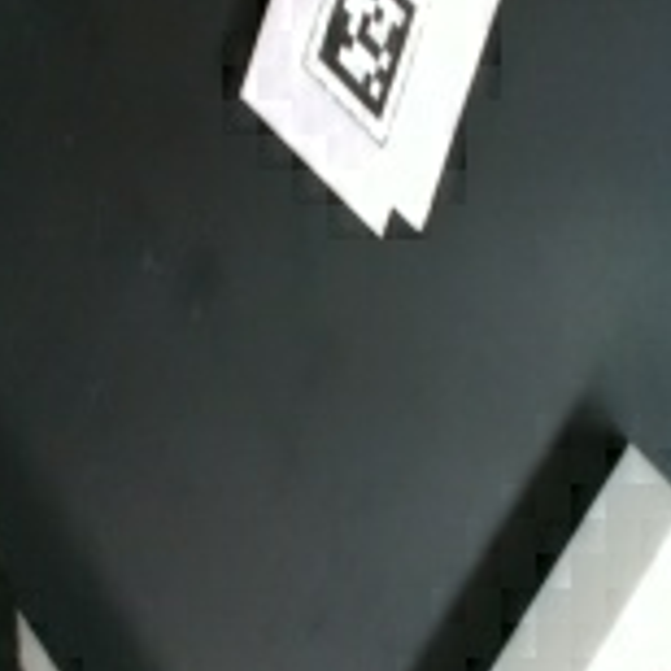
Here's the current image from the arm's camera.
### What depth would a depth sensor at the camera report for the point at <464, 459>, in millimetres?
about 214 millimeters

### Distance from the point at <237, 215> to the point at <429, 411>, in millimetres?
about 67 millimeters

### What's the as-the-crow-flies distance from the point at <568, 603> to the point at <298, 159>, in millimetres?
about 110 millimeters

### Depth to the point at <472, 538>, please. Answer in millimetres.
about 217 millimeters

